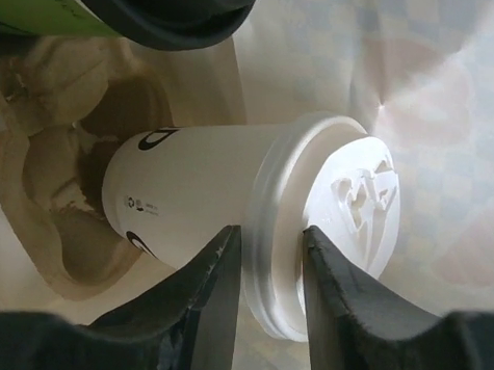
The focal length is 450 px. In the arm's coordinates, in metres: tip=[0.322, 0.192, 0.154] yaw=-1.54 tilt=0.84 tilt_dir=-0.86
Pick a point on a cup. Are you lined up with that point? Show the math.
Cup: at (276, 179)
Spot straight below the gripper: (265, 231)
Gap right in the picture ≈ 0.007 m
Gap up in the picture ≈ 0.017 m
Picture right, in the arm's axes = (cos(yaw), sin(yaw)) = (cos(-1.54), sin(-1.54)) = (0.031, -1.000)
Picture up, in the arm's axes = (-sin(yaw), cos(yaw)) = (1.000, 0.031)
Move = gap right × picture right + gap up × picture up = 0.007 × (0.031, -1.000) + 0.017 × (1.000, 0.031) = (0.017, -0.006) m
New position = tip + move = (0.322, 0.192) + (0.017, -0.006) = (0.339, 0.186) m
Distance to move = √(0.017² + (-0.006)²) = 0.018 m
Lined up (within 0.02 m)? 0.018 < 0.02, so yes
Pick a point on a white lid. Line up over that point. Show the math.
White lid: at (328, 183)
Spot straight below the gripper: (265, 231)
Gap right in the picture ≈ 0.027 m
Gap up in the picture ≈ 0.011 m
Picture right, in the arm's axes = (cos(yaw), sin(yaw)) = (cos(-1.54), sin(-1.54)) = (0.031, -1.000)
Picture up, in the arm's axes = (-sin(yaw), cos(yaw)) = (1.000, 0.031)
Move = gap right × picture right + gap up × picture up = 0.027 × (0.031, -1.000) + 0.011 × (1.000, 0.031) = (0.012, -0.027) m
New position = tip + move = (0.322, 0.192) + (0.012, -0.027) = (0.334, 0.165) m
Distance to move = √(0.012² + (-0.027)²) = 0.030 m
Lined up to begin with (within 0.02 m)? 0.030 ≥ 0.02, so no
